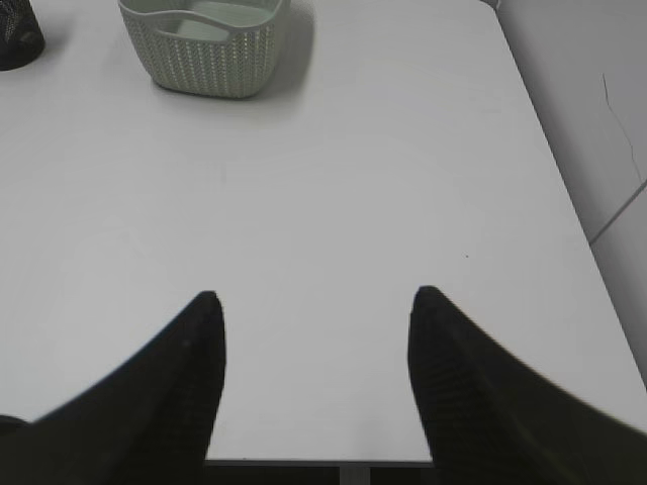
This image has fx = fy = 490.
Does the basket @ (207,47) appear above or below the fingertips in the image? above
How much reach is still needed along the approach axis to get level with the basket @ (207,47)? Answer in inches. 14.7 inches
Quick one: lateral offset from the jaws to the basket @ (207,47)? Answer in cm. left by 9.4 centimetres
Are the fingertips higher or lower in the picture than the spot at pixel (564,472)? higher
